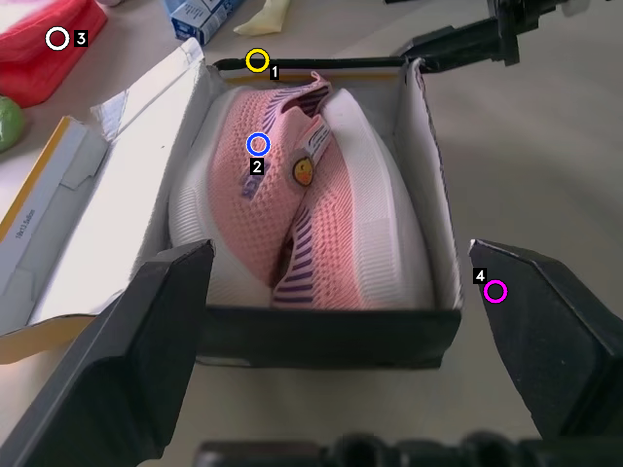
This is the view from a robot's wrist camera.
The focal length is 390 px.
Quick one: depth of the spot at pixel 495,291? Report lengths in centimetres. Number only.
9.2
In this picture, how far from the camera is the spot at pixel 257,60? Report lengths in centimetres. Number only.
23.5
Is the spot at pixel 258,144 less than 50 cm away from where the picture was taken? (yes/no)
Yes
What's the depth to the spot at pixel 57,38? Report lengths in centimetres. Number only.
37.5
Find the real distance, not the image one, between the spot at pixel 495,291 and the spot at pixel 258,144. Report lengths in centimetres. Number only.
13.8
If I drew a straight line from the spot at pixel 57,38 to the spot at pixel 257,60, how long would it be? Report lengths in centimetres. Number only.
27.4
